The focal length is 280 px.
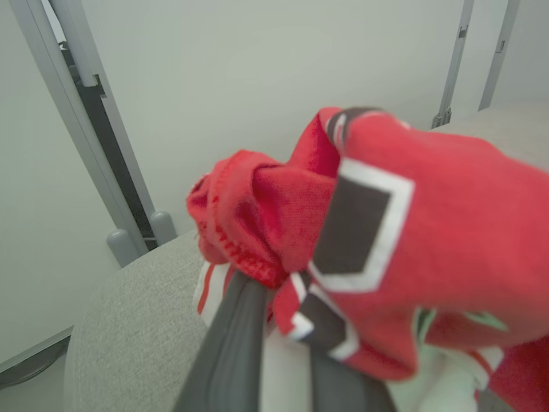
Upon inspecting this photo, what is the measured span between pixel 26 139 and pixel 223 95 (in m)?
0.31

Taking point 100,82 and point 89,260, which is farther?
point 89,260

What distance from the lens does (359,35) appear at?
66.6cm

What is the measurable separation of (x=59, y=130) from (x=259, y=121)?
35.1cm

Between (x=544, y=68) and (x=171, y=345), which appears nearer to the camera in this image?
(x=171, y=345)

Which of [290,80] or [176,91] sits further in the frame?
[290,80]

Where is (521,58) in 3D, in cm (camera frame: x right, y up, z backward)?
(75.6, 45.3, -78.3)

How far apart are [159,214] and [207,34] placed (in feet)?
1.12

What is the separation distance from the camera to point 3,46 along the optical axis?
33.8cm

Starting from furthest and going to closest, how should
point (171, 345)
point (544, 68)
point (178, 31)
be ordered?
point (544, 68) → point (178, 31) → point (171, 345)

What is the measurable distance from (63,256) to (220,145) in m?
0.34

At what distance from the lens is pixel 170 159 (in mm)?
531

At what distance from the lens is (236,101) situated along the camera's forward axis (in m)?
0.55

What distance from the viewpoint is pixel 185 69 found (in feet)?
1.56

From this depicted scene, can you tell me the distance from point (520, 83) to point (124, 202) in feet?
3.76

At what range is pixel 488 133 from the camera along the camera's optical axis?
1.614ft

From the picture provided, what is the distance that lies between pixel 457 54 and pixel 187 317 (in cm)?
118.1

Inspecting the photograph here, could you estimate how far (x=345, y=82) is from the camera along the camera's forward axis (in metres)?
0.71

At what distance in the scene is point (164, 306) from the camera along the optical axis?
0.25 m

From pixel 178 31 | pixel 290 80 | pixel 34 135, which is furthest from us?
pixel 290 80

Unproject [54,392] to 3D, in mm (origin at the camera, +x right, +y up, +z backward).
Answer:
(-424, -360, -532)

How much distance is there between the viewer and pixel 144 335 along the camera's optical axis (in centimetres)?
23.1

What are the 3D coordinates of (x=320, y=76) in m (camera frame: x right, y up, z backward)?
(0.108, 0.307, -0.650)
